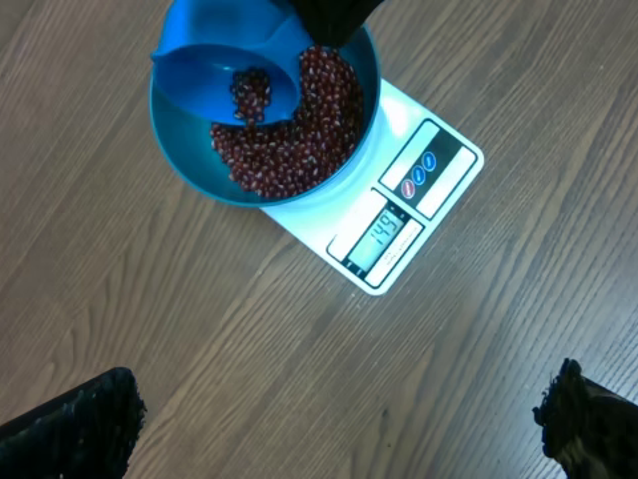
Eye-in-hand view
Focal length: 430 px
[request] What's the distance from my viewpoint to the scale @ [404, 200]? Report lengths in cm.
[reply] 35.7 centimetres
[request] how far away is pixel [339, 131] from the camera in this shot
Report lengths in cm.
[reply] 33.5 centimetres
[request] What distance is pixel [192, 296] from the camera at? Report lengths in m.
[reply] 0.412 metres
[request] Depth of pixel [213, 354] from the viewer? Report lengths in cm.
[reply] 40.4 centimetres
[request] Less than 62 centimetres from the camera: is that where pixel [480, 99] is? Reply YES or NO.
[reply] YES
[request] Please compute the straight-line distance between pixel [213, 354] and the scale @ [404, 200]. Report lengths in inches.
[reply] 8.8 inches
